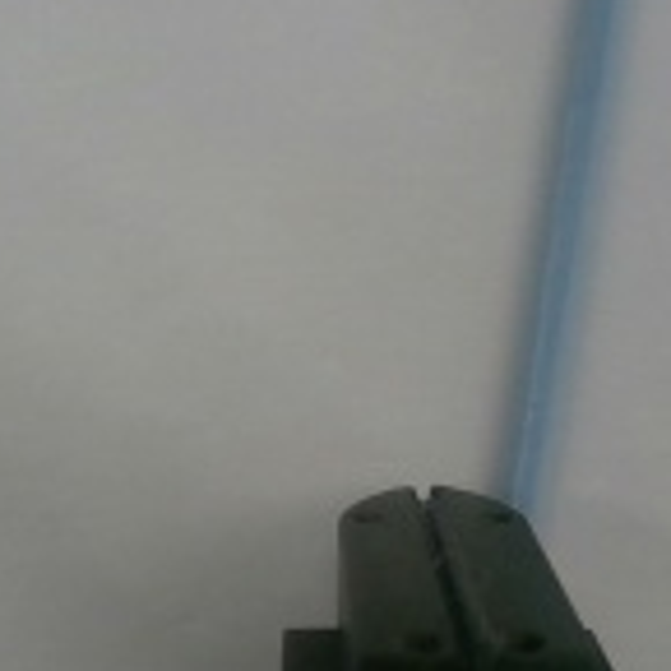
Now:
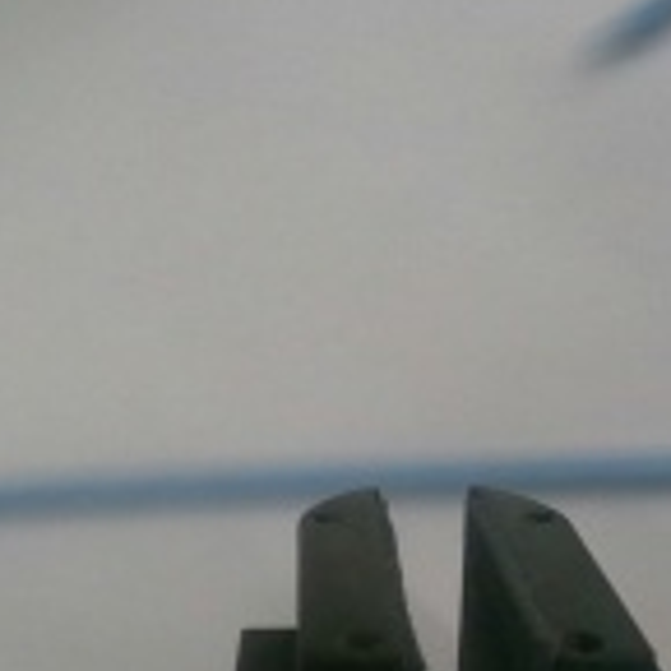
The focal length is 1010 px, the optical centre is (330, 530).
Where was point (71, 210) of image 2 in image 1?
out of view
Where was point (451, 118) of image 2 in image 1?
out of view
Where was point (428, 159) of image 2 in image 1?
out of view
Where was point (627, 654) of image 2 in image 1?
on the gripper
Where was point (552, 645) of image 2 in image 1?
on the gripper
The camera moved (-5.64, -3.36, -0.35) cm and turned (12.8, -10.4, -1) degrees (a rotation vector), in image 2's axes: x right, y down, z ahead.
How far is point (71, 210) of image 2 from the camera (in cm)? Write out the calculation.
In image 1: out of view, so can't triangulate
Depth by eye: about 18.3 cm
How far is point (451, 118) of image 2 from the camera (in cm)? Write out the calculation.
In image 1: out of view, so can't triangulate
Depth by eye: about 16.7 cm
